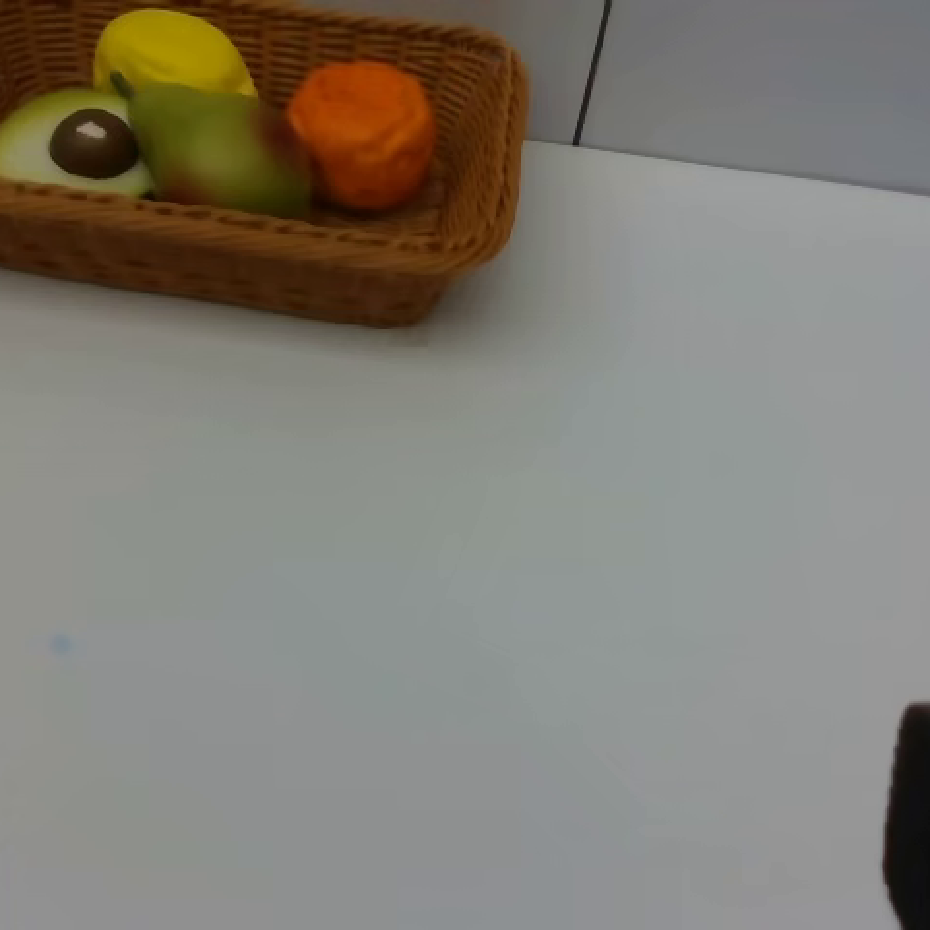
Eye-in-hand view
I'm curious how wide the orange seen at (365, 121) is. around 62 mm
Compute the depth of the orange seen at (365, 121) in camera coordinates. around 548 mm
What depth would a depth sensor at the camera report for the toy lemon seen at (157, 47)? around 559 mm
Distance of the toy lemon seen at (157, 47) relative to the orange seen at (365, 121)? around 106 mm
